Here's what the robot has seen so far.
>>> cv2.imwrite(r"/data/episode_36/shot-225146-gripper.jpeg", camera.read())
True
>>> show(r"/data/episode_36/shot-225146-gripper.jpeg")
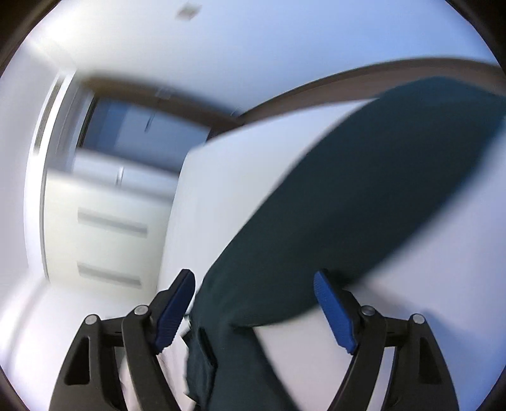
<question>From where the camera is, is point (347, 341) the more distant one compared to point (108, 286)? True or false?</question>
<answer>false</answer>
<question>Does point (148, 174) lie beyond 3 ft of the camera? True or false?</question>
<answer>true</answer>
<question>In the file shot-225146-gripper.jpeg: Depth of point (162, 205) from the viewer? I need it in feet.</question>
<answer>7.1</answer>
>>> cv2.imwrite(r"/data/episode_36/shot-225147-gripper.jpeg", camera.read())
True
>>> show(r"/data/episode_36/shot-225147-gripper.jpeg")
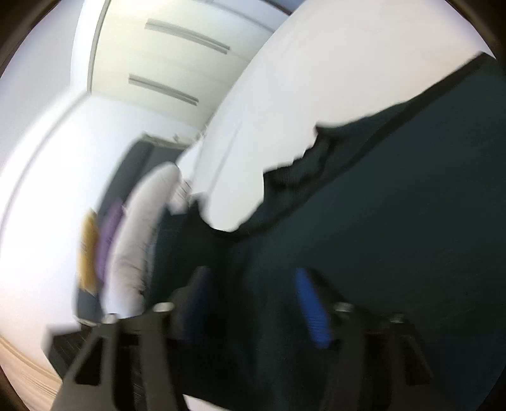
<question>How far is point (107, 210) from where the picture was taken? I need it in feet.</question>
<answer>4.2</answer>
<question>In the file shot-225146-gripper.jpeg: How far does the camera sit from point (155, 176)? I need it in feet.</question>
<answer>7.7</answer>
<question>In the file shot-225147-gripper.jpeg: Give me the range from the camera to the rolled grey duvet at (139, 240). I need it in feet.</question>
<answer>2.4</answer>
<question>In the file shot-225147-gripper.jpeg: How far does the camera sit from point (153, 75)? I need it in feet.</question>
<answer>5.2</answer>
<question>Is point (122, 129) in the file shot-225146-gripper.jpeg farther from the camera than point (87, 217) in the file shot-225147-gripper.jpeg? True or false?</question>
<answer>true</answer>
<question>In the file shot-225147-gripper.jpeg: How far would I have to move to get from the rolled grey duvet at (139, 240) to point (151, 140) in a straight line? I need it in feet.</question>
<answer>5.0</answer>
